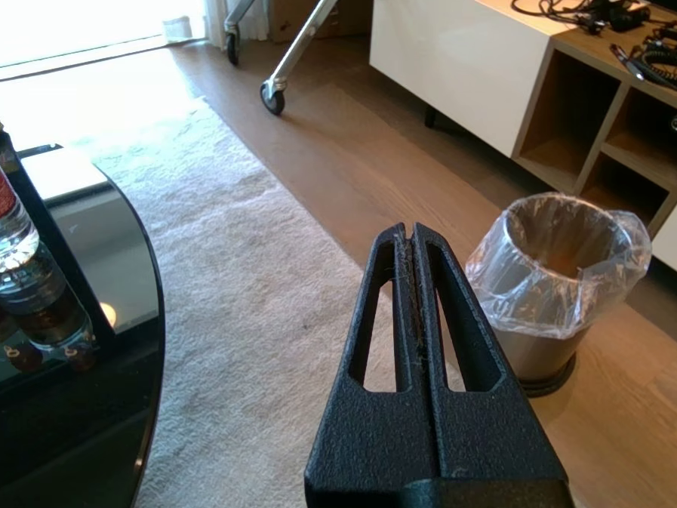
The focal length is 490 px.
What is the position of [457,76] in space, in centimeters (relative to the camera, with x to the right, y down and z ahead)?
(30.6, -45.2, 126.2)

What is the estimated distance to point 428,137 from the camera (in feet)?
4.773

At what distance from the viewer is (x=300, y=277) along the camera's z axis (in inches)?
41.97

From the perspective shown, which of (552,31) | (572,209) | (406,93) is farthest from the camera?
(406,93)

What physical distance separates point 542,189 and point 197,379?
980 millimetres

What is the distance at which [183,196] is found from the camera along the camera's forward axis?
4.094 ft

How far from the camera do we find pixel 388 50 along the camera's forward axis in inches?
57.63

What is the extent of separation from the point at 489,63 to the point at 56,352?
1074 millimetres

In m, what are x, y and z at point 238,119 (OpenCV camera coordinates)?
(-0.292, -0.395, 1.493)

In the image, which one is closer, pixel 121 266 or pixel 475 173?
pixel 121 266

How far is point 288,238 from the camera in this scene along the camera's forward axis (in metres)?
1.147

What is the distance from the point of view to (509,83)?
1.127 m

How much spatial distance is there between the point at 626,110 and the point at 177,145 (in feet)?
3.616

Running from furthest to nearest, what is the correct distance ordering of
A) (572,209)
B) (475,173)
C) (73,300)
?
(475,173) > (572,209) > (73,300)

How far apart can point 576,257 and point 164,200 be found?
3.079 ft

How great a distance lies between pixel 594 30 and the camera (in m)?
1.000

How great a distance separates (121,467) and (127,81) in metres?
1.555

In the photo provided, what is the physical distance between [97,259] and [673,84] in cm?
92.6

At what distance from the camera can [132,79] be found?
164.8 centimetres

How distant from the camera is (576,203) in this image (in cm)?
78.3

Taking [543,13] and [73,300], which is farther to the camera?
[543,13]

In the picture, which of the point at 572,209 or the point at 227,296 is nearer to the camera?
the point at 572,209

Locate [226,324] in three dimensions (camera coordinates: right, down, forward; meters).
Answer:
(-0.219, 0.140, 0.979)
